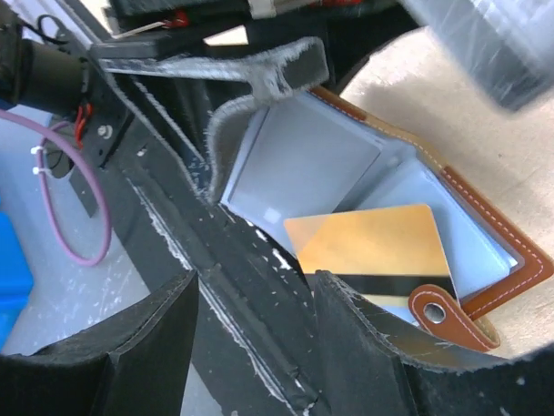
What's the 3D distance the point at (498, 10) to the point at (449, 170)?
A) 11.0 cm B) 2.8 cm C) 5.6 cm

A

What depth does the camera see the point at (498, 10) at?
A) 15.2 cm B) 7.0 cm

B

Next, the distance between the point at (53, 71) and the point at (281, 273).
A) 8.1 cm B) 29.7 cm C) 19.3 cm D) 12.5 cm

B

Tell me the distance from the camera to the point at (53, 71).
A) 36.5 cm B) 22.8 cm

A

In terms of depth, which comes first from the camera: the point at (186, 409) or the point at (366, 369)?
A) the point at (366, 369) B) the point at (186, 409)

A

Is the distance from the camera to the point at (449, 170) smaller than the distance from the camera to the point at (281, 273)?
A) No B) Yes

B

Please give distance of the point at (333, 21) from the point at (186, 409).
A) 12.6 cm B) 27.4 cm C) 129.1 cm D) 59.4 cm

B

